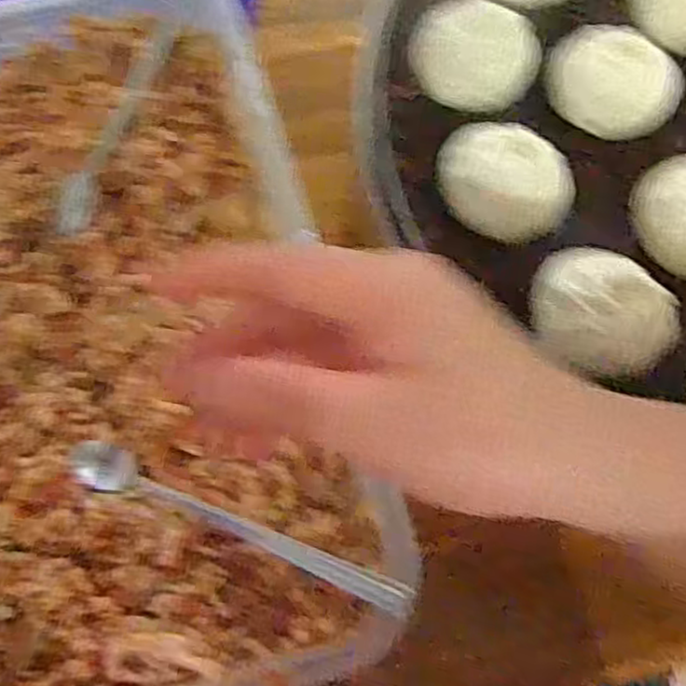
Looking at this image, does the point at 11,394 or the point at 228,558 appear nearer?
the point at 228,558

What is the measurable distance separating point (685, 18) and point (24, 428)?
1.560 ft

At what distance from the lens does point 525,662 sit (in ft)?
1.43

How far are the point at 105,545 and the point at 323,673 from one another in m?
0.12

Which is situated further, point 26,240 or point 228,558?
point 26,240

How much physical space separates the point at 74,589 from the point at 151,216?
20.1 cm

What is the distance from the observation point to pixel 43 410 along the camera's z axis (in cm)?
37.5

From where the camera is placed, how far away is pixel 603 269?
377mm

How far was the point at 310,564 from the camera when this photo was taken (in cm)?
32.9

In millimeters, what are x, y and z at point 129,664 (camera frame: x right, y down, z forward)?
(-93, 135, 314)

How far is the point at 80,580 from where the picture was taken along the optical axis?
0.34 metres

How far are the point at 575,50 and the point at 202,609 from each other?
379mm

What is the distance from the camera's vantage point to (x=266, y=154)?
39.0 cm

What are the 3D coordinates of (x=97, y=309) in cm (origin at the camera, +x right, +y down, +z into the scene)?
(-14.3, -2.0, 40.4)

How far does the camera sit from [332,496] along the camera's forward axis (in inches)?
13.35

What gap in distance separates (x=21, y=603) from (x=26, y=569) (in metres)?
0.01

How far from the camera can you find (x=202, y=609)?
33.3 cm

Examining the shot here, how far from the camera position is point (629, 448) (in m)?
0.23

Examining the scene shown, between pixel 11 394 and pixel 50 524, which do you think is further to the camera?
pixel 11 394

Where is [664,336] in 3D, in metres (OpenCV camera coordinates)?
(0.158, -0.005, 0.376)

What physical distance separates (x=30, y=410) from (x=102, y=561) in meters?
0.09
